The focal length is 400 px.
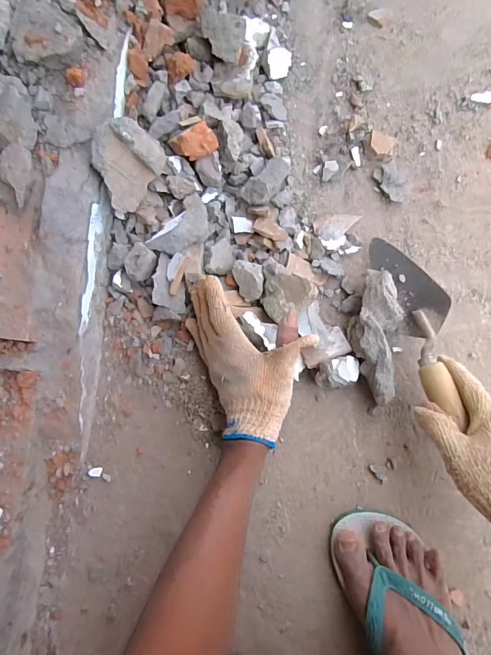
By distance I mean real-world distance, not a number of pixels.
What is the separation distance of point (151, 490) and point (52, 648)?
8.19 inches

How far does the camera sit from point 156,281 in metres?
0.463

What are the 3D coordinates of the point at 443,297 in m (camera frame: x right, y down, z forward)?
(0.230, -0.035, 0.459)

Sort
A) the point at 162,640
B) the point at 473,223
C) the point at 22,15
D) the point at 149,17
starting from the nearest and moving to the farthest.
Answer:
the point at 162,640 < the point at 22,15 < the point at 149,17 < the point at 473,223

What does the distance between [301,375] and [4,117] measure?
0.425 meters

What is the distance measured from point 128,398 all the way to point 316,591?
32.6 cm

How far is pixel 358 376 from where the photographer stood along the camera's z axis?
476mm

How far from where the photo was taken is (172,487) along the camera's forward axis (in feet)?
1.629

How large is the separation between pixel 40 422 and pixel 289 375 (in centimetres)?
28.2

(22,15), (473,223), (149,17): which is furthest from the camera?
(473,223)

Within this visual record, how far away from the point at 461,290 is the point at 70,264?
46.9cm

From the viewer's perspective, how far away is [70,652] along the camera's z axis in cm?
47.0

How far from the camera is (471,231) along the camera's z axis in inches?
20.16

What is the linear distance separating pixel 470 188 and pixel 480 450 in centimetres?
33.8

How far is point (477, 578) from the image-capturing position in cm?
46.0

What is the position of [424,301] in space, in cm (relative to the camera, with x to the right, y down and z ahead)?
(21.2, -3.1, 47.1)

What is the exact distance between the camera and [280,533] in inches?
18.94

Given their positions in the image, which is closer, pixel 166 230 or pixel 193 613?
pixel 193 613

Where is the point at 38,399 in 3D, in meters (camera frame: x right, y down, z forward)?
(-0.228, 0.080, 0.436)

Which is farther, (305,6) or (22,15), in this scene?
(305,6)

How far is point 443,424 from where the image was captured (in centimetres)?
39.9

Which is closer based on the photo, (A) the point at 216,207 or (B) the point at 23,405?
(B) the point at 23,405

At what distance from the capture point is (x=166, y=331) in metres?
0.503
